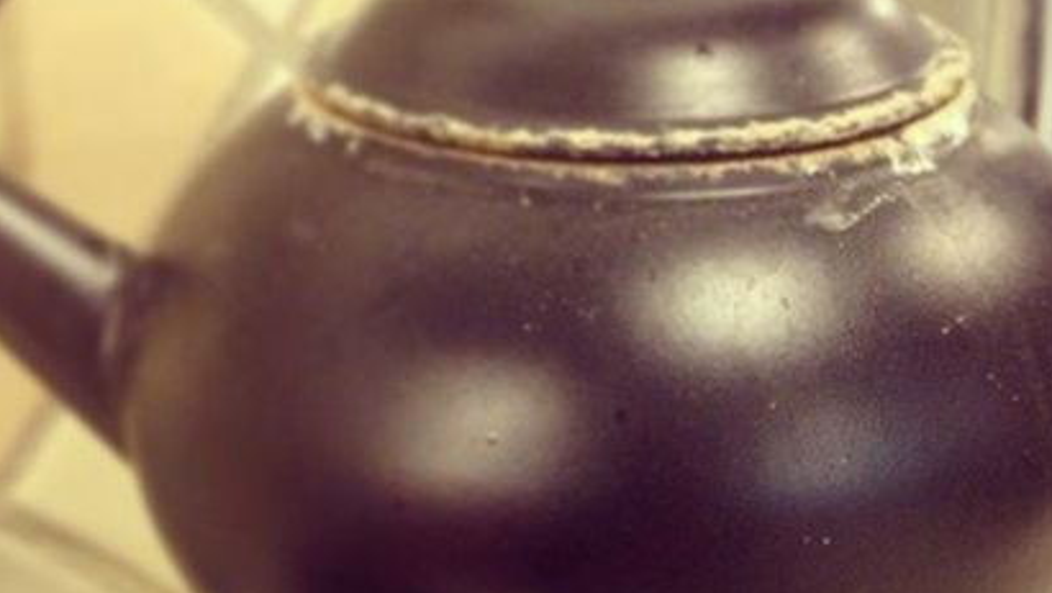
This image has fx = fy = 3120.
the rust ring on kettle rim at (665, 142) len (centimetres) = 11
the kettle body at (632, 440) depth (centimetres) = 49
